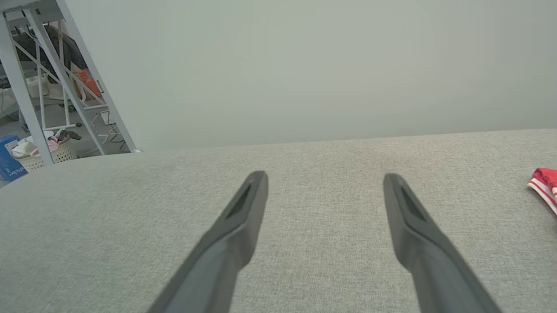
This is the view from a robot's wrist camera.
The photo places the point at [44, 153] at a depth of 1266mm.
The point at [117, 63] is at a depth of 788mm.
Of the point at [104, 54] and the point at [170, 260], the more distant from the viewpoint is the point at [104, 54].
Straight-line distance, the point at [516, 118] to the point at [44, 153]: 1599mm.
